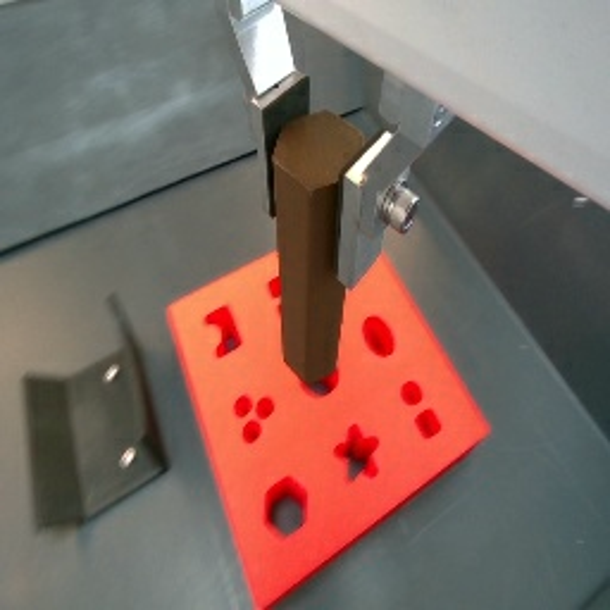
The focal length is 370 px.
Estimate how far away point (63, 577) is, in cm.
32.0
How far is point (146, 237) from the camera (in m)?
0.485
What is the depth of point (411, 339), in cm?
37.1
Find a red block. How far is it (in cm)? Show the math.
Position in the image: (301, 472)
Opposite edges: (210, 459), (436, 346)
Span in the image = √((436 - 210)² + (459 - 346)²) = 253 px
Real span ≈ 22.8 cm
Distance = focal length × real span / span in the image = 370 × 22.8 / 253 = 33.3 cm
